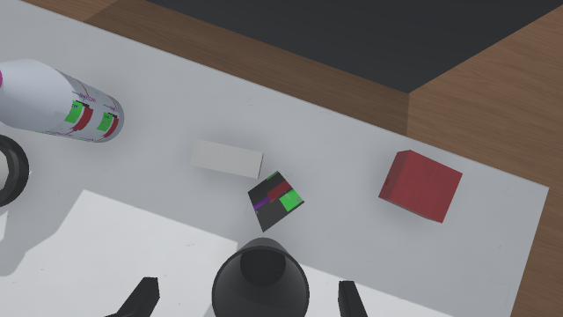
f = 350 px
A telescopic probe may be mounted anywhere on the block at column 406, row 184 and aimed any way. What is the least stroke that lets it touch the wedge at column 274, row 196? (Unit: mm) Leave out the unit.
103
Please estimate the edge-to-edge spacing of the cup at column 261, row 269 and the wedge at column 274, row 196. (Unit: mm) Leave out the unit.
13
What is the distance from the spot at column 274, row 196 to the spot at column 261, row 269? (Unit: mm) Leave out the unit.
110
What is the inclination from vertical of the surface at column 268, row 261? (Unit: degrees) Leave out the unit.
90
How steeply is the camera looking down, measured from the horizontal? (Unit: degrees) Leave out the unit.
87
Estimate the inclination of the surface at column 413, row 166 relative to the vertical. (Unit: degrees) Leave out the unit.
90
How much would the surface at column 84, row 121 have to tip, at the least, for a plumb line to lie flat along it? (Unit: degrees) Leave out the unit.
0
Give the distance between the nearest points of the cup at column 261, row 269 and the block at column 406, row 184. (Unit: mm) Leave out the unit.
126
